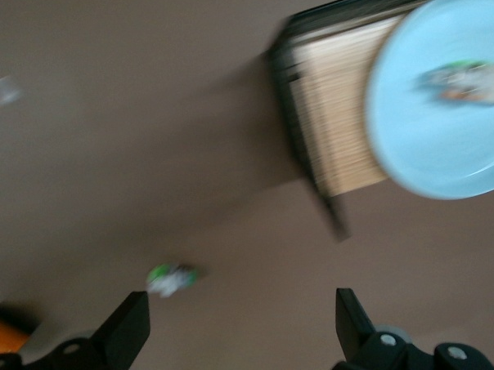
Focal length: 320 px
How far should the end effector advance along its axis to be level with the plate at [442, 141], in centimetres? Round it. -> 14
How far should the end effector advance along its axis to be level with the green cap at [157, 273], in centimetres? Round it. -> 32
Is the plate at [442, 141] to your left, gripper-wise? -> No
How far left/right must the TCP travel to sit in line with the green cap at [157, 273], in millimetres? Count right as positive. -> -156
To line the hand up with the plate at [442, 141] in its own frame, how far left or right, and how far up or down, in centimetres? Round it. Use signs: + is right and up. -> (18, 8)
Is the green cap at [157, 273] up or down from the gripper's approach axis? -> down
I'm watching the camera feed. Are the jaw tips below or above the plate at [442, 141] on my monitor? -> Below
